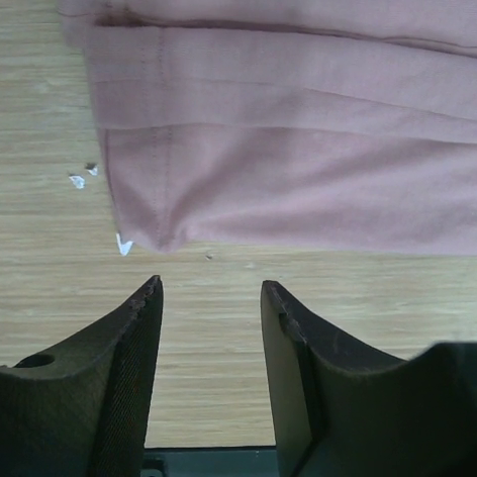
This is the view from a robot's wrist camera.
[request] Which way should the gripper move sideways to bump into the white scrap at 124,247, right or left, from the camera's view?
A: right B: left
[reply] B
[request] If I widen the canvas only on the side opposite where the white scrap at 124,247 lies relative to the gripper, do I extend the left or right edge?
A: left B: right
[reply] B
